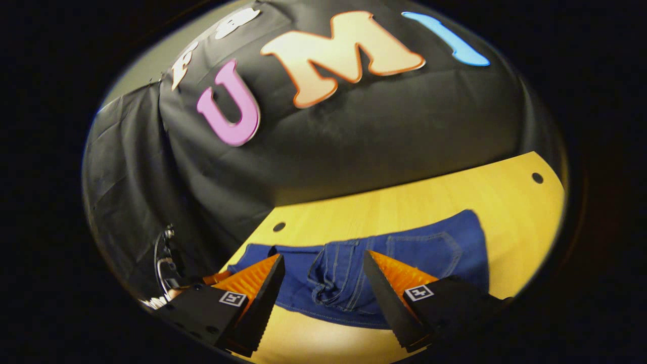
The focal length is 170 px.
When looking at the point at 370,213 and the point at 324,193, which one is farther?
the point at 324,193

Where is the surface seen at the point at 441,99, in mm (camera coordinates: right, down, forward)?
(311, -261, 283)

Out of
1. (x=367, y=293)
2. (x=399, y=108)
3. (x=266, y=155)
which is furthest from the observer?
(x=266, y=155)

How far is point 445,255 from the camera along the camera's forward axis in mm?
193

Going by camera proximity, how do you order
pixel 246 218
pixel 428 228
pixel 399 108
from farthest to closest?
pixel 246 218 → pixel 399 108 → pixel 428 228

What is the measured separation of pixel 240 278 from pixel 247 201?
653mm

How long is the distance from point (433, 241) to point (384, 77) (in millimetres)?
441

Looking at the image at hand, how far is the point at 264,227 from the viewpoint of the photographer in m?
0.603

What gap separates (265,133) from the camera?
1.551ft

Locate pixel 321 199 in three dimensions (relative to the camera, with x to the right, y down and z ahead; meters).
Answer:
(-0.007, 0.057, 0.608)

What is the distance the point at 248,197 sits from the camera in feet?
2.186

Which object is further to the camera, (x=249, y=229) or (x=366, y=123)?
(x=249, y=229)

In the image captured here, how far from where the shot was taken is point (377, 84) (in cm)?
32.5

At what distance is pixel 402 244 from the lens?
10.56 inches

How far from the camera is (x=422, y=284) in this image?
7.5 cm

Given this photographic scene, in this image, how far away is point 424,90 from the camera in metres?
0.289

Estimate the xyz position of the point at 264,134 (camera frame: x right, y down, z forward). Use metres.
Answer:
(-0.190, -0.188, 0.476)

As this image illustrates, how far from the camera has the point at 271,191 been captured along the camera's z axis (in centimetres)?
62.5

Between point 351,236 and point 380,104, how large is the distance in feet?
1.275

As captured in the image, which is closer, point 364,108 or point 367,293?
point 367,293

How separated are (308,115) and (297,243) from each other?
0.415 meters

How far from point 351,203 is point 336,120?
11.51 inches

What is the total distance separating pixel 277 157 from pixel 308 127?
0.157m
